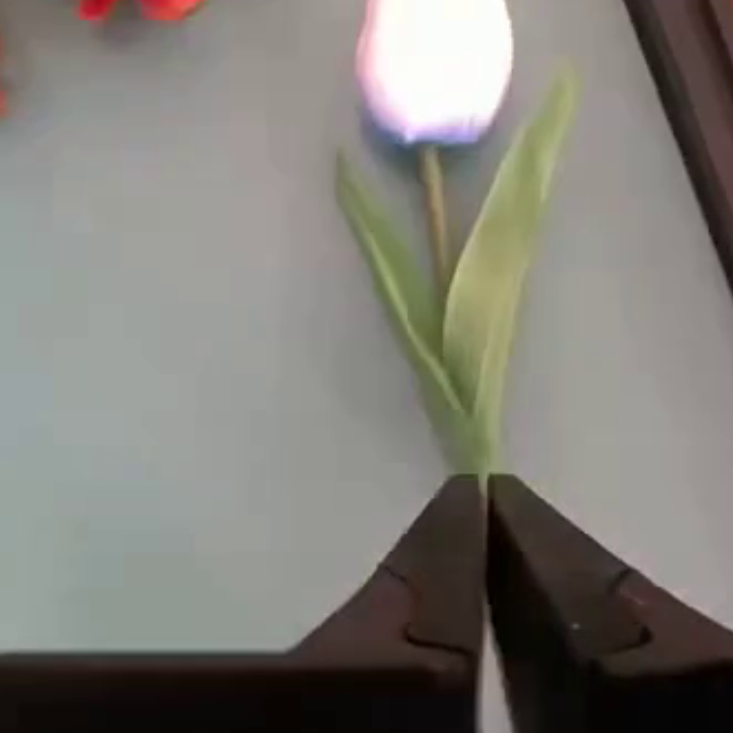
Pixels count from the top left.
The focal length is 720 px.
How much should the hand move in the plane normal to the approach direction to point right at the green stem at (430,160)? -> 0.8 centimeters to the left, 4.6 centimeters up
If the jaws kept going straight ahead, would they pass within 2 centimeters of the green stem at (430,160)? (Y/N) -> N
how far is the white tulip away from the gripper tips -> roughly 10.6 centimeters
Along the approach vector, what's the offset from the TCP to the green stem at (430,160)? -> roughly 9.3 centimeters
